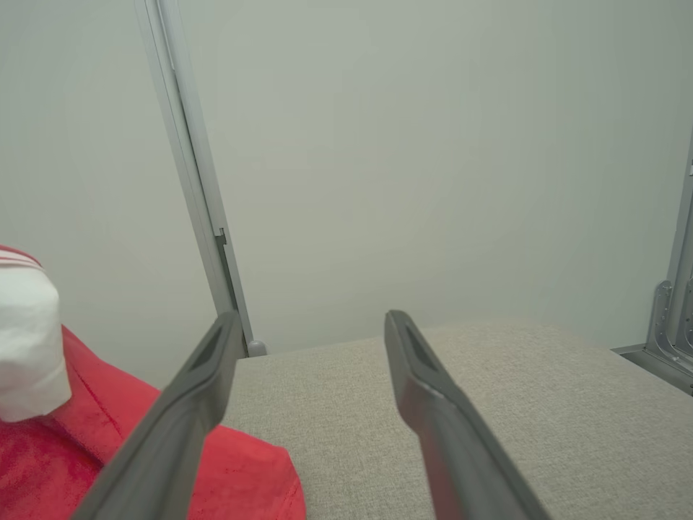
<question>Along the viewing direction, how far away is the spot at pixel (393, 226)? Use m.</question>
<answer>Around 0.742 meters.</answer>
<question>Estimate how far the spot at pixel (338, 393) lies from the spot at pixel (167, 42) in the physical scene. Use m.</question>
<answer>Around 0.653 meters.</answer>
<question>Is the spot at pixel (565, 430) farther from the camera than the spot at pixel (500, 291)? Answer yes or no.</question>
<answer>No.</answer>
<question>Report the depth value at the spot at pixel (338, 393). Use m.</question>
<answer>Around 0.353 meters.</answer>
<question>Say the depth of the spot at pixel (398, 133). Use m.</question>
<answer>Around 0.701 meters.</answer>
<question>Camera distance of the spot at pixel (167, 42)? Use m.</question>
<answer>Around 0.614 meters.</answer>
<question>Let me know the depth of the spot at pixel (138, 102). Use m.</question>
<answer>Around 0.621 meters.</answer>
